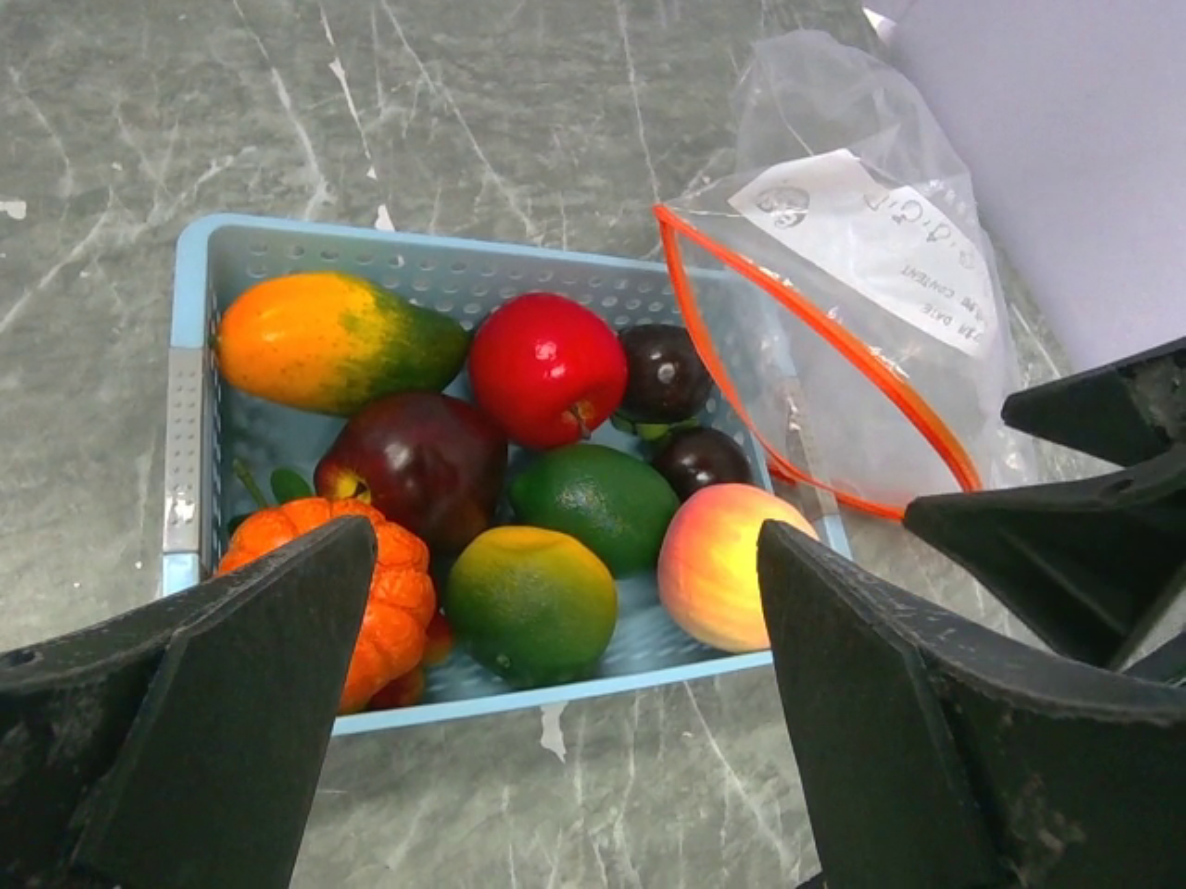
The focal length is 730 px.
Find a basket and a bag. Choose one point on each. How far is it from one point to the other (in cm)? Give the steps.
Basket: at (454, 276), depth ≈ 35.2 cm
Bag: at (834, 269), depth ≈ 32.4 cm
Gap in the image plane ≈ 17.5 cm
Depth gap = 35.2 - 32.4 = 2.8 cm
Straight-line distance = √(gap in the image plane² + depth gap²) = √(17.5² + 2.8²) = 17.7 cm
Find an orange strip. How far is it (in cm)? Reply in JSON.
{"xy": [845, 343], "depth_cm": 30.2}
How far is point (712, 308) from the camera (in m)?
0.415
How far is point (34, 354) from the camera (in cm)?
32.4
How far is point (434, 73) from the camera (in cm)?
49.3
